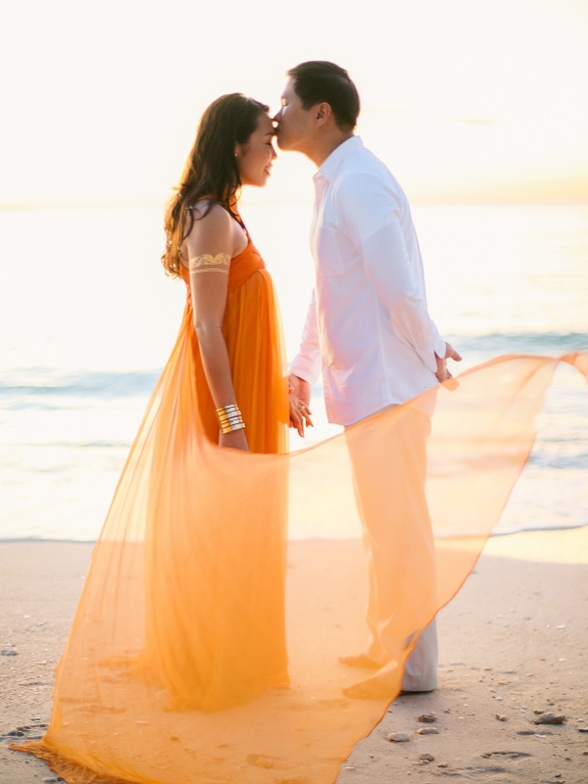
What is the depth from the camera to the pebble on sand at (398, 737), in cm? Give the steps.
Edge pixels: (386, 737), (411, 737)
Physical size parallel to the image plane ~ 7.9 cm
Size in the image = 411 - 386 = 25 px
Focal length ~ 830 px
Depth = focal length * physical size / size in the image = 830 * 7.9 / 25 = 262.3 cm
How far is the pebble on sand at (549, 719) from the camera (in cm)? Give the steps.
Edge pixels: (532, 720), (566, 720)
Physical size parallel to the image plane ~ 11.2 cm
Size in the image = 566 - 532 = 34 px
Depth = focal length * physical size / size in the image = 830 * 11.2 / 34 = 273.4 cm
